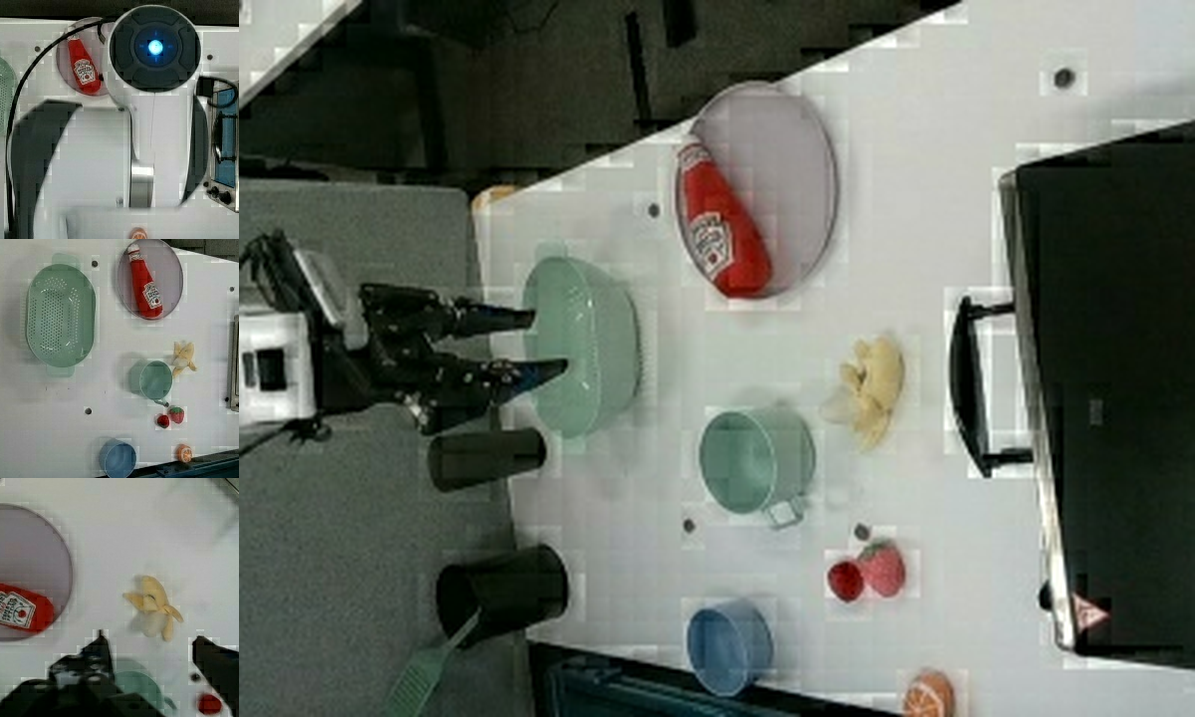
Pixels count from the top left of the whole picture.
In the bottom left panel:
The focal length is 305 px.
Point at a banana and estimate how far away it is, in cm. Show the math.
Position in the image: (152, 607)
Opposite edges: (139, 618), (168, 599)
Size in the image = sqrt((168 - 139)^2 + (618 - 599)^2) = 35 px
Physical size ≈ 6.2 cm
Distance = focal length * physical size / size in the image = 305 * 6.2 / 35 = 54.0 cm
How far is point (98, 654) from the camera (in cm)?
13.7
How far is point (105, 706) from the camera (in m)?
0.084
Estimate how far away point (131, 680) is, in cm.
56.6
